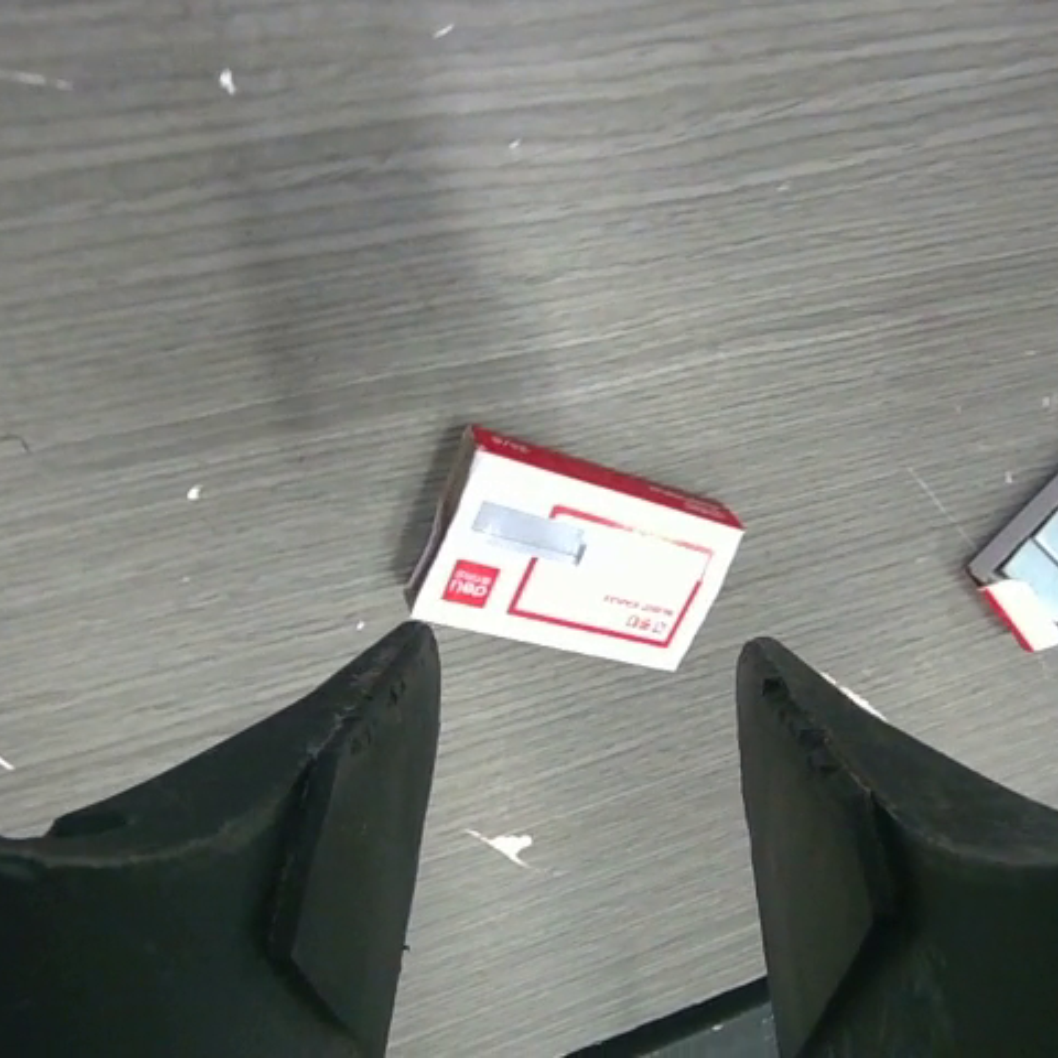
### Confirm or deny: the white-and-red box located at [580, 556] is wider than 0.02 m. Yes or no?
yes

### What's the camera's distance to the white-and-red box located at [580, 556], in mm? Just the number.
204

